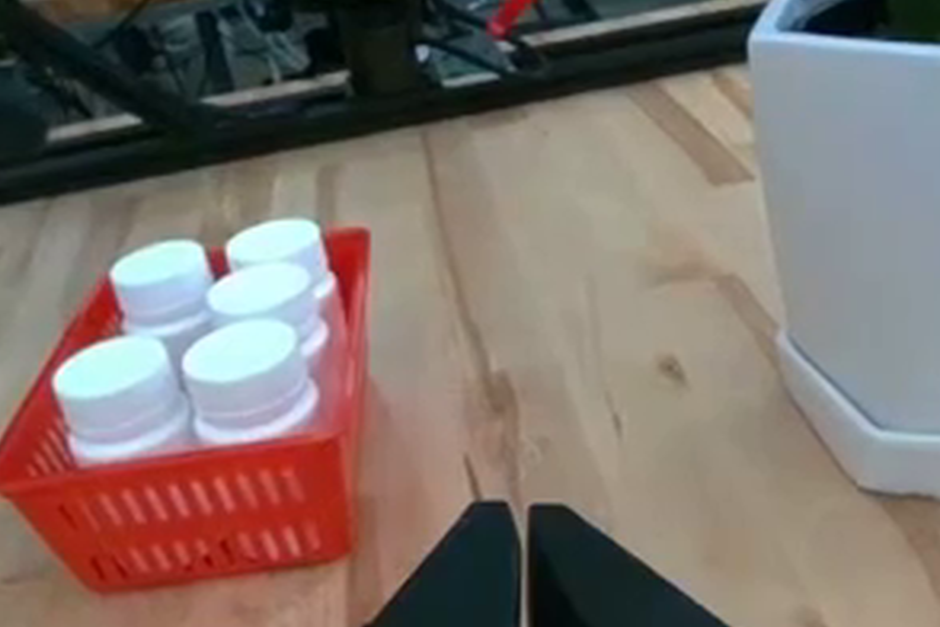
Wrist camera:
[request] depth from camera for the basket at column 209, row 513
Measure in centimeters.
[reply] ~31.5 cm
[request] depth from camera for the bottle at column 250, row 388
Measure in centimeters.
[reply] ~30.2 cm
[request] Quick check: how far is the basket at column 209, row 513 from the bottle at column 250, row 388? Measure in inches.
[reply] ~1.7 in
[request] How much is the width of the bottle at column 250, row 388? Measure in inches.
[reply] ~1.4 in
